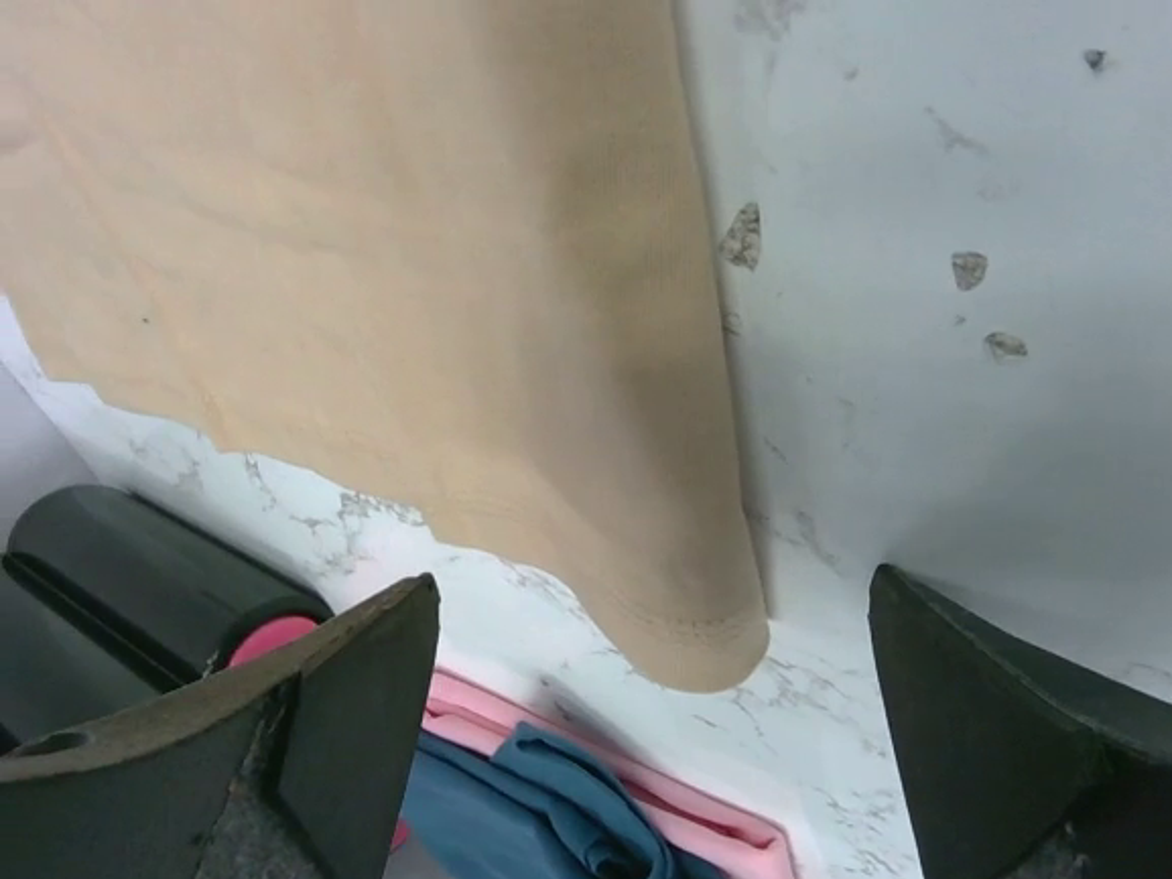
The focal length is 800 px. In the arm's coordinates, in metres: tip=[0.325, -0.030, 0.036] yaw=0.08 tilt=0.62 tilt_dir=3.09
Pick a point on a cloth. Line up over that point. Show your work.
Cloth: pixel (386, 242)
Going straight down, the gripper lands at: (685, 552)
Offset right in the picture: about -0.085 m
Offset up in the picture: about 0.035 m
Picture right, in the arm's axes = (cos(yaw), sin(yaw)) = (cos(0.08), sin(0.08)) = (0.997, 0.080)
Picture up, in the arm's axes = (-sin(yaw), cos(yaw)) = (-0.080, 0.997)
Move = offset right * picture right + offset up * picture up = -0.085 * (0.997, 0.080) + 0.035 * (-0.080, 0.997) = (-0.088, 0.028) m
Goal = tip + move = (0.325, -0.030) + (-0.088, 0.028) = (0.237, -0.002) m
Length of the move = sqrt((-0.088)^2 + 0.028^2) = 0.092 m
Lined up before moving (within 0.02 m)? 0.092 >= 0.02, so no
